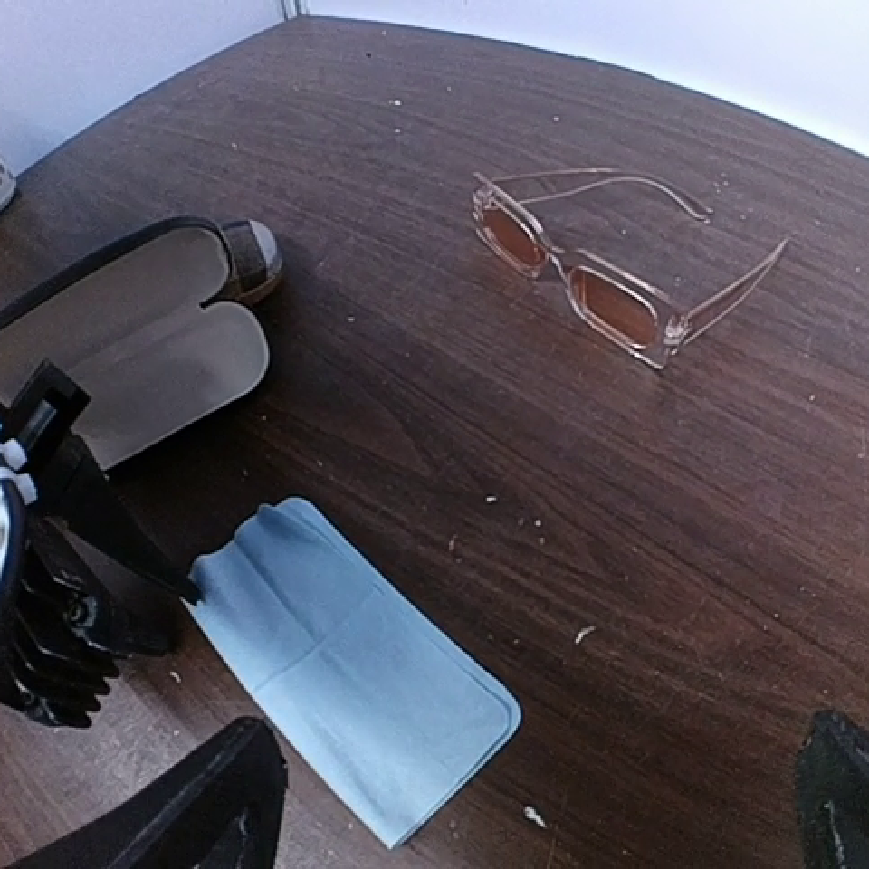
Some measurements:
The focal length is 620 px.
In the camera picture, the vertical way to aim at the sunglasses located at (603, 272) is up.
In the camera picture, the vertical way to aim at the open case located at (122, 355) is up.
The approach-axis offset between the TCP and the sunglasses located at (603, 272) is 8.4 inches.
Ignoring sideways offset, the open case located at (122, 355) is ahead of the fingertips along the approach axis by 7.5 inches.
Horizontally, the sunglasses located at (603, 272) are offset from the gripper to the right.
